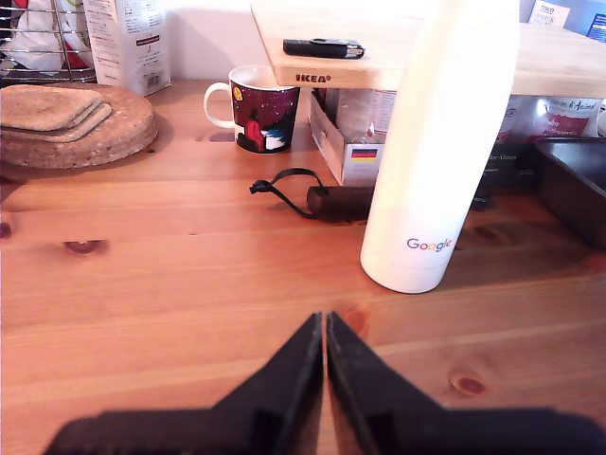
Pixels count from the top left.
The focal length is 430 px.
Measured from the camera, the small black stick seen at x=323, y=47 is 36.2 cm away.
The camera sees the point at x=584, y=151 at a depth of 48.2 cm.
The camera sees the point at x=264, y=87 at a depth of 52.0 cm.
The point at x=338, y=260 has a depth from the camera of 37.2 cm.
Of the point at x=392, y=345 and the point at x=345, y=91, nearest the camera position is the point at x=392, y=345.
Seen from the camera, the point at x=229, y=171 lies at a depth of 47.8 cm.
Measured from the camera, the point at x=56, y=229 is 36.7 cm away.
